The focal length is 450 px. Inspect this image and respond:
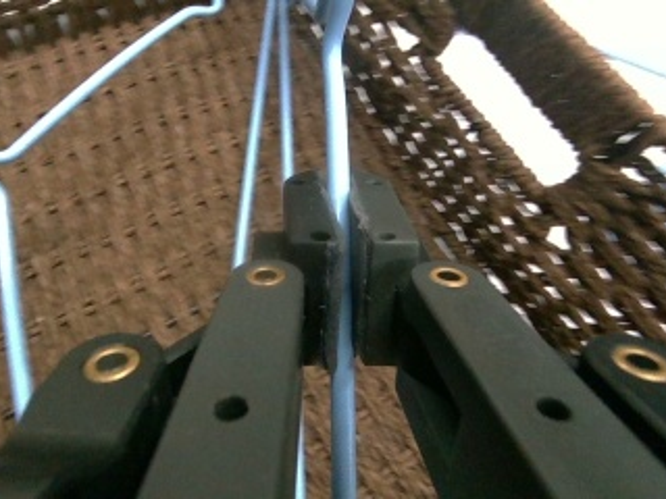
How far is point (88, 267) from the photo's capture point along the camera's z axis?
0.189 metres

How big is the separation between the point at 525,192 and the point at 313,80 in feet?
0.450

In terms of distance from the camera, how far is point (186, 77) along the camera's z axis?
0.243 meters

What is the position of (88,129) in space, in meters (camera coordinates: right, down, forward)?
(-0.121, -0.059, 0.215)

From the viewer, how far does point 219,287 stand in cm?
20.2

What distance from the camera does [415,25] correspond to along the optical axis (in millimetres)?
212

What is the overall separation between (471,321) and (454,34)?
16.9cm

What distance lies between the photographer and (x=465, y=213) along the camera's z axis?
23.0 cm

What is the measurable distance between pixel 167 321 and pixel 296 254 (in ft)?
0.410

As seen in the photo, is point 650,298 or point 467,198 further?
point 467,198

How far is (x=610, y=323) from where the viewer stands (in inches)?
7.43

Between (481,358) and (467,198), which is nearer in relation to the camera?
(481,358)

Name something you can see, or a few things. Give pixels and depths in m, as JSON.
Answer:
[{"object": "brown woven basket", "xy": [69, 208], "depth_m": 0.197}]

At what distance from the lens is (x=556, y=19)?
166 millimetres

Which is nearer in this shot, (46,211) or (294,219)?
(294,219)

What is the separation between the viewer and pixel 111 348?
0.064 metres

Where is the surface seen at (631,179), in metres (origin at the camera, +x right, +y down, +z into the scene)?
(0.105, -0.025, 0.165)
